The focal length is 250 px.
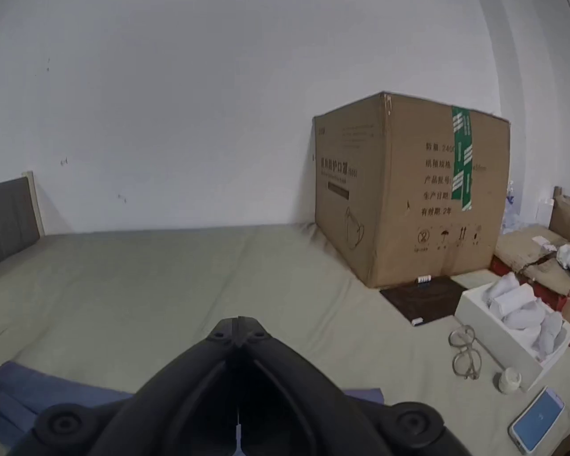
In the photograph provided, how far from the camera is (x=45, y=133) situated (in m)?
0.832

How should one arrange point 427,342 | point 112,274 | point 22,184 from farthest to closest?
point 22,184, point 112,274, point 427,342

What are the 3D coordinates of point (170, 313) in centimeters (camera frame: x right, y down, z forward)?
(-25.6, 20.1, 51.6)

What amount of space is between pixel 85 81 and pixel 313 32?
1139 millimetres

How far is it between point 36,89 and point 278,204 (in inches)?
58.58

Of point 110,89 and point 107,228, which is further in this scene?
point 107,228

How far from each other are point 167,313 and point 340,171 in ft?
2.269

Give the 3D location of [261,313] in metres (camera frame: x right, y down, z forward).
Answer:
(-0.047, 0.193, 0.547)

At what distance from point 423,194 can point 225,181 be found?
0.820 metres

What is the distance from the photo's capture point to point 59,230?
1.003 m

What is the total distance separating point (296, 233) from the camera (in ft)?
3.489

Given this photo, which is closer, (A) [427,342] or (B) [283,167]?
(A) [427,342]

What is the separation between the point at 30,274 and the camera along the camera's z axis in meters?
0.569

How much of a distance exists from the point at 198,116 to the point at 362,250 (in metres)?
0.865

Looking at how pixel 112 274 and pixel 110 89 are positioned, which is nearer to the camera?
pixel 112 274

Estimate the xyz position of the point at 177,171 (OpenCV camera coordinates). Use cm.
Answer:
(-48.6, -25.7, 105.1)

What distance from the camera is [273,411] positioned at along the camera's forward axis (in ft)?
0.229

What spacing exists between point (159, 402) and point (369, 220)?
66.6 cm

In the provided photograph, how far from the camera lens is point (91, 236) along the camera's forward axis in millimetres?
984

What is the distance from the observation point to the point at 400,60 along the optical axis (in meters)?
1.041

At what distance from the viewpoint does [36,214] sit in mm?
908

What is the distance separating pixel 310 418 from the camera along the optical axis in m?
0.054

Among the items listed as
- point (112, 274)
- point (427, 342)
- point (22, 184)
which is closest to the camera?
point (427, 342)
